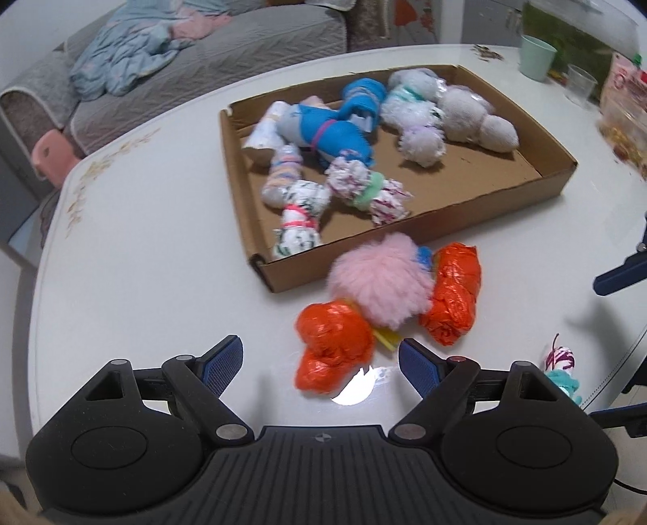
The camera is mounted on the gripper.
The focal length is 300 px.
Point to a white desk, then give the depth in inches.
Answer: (142, 263), 10 inches
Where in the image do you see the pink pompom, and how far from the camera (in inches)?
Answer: (382, 283), 6 inches
